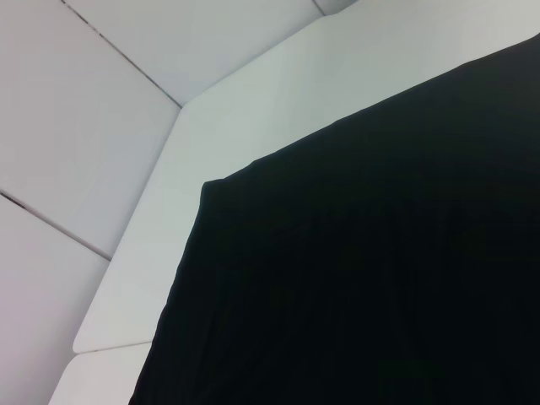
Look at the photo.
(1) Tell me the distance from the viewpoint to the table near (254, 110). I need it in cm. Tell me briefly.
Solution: That's 86.5cm.
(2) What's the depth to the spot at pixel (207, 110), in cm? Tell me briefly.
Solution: About 101.0cm.
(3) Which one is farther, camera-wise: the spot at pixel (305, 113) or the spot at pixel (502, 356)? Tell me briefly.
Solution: I'd go with the spot at pixel (305, 113).
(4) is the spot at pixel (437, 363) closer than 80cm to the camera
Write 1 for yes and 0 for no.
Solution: 1
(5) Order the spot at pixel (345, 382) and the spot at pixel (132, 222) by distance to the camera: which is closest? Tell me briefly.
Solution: Looks like the spot at pixel (345, 382).
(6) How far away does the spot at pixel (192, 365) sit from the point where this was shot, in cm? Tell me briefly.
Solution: Depth: 57.8cm.
